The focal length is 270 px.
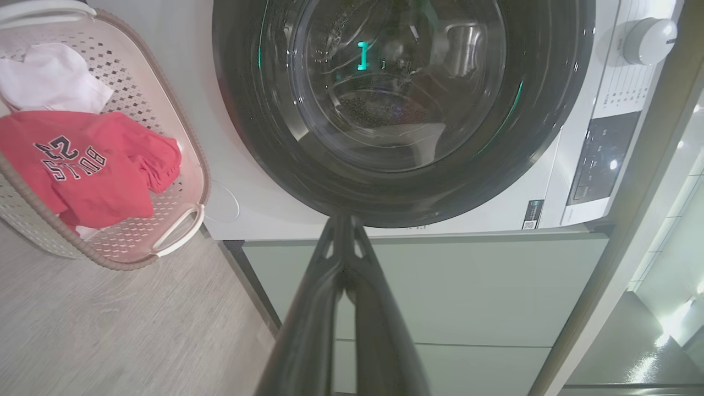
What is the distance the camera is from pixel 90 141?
313 millimetres

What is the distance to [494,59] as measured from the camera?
1.179 ft

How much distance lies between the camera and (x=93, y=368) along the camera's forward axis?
0.41m

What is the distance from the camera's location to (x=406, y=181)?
18.40 inches

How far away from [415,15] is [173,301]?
2.307 ft

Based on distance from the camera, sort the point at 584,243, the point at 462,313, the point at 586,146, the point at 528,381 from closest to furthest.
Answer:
the point at 586,146 < the point at 584,243 < the point at 462,313 < the point at 528,381

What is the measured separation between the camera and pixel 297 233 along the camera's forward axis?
603 mm

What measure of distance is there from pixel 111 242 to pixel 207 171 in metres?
0.18

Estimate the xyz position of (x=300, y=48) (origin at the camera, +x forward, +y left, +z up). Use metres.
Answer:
(0.408, 0.078, 0.248)

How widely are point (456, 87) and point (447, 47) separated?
0.06 m

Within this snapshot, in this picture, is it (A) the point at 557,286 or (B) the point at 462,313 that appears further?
(B) the point at 462,313

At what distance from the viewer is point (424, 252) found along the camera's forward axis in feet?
1.96

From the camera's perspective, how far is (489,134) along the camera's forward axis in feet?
1.31

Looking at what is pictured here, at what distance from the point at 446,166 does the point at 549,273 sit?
378 millimetres

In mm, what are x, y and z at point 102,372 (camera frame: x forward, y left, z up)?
(420, 413, -270)

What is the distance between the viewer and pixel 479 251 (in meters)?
0.57

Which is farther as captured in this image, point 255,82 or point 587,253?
point 587,253

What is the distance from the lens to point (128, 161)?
1.182 ft

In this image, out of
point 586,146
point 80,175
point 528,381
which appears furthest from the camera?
point 528,381

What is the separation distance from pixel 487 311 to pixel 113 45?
90.7cm

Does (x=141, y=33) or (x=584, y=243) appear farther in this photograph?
(x=584, y=243)

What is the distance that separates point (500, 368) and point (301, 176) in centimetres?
88.1

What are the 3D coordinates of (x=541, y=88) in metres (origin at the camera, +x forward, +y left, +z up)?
(0.342, -0.247, 0.159)
